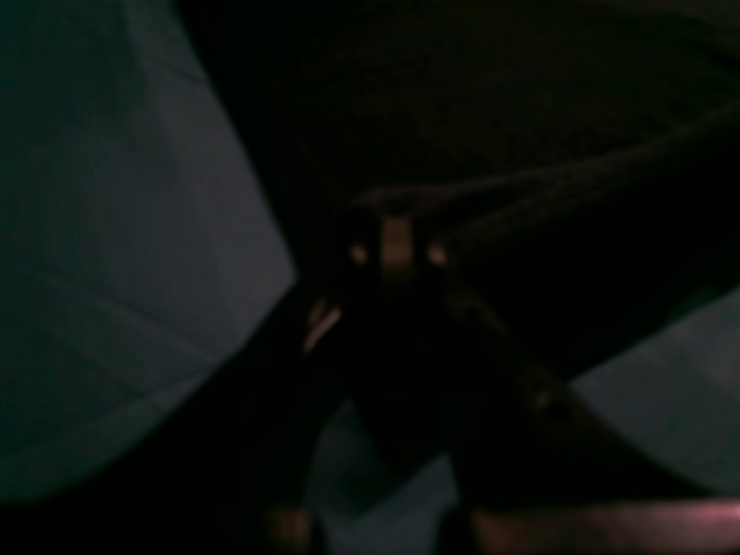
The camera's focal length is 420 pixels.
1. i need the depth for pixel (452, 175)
246 millimeters, roughly.
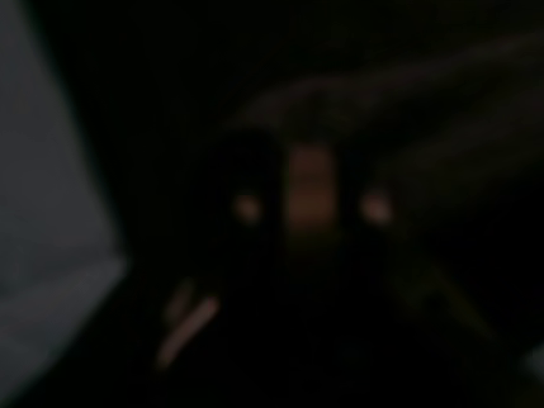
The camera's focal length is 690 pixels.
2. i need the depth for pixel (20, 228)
208 millimeters, roughly.
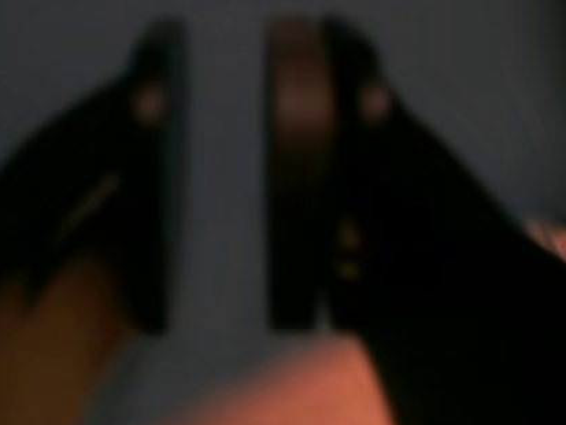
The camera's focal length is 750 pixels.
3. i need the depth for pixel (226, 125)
163 millimeters, roughly.
